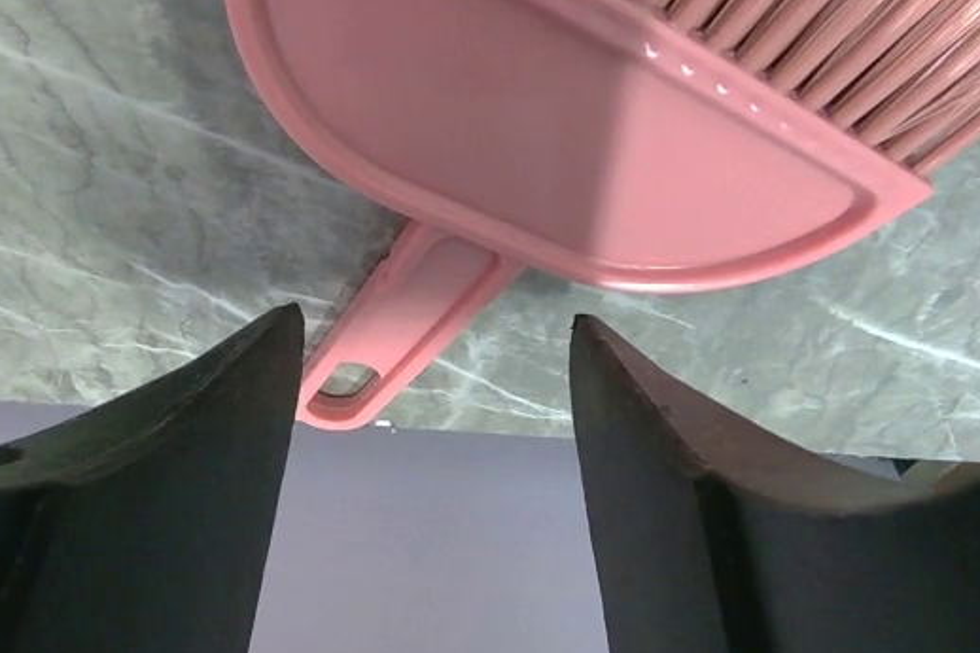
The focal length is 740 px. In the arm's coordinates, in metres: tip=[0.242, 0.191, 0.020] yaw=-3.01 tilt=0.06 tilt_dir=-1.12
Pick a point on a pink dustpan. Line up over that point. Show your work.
Pink dustpan: at (547, 129)
Going straight down, the gripper lands at: (439, 296)
Gap right in the image ≈ 0.019 m
Gap up in the image ≈ 0.045 m
Image right, in the arm's axes = (cos(yaw), sin(yaw)) = (cos(-3.01), sin(-3.01)) = (-0.991, -0.131)
Image up, in the arm's axes = (-sin(yaw), cos(yaw)) = (0.131, -0.991)
Move = gap right * image right + gap up * image up = 0.019 * (-0.991, -0.131) + 0.045 * (0.131, -0.991) = (-0.013, -0.047) m
Target = tip + move = (0.242, 0.191) + (-0.013, -0.047) = (0.229, 0.144) m
Length of the move = sqrt((-0.013)^2 + (-0.047)^2) = 0.049 m
Lined up before moving (within 0.02 m)? 0.049 >= 0.02, so no
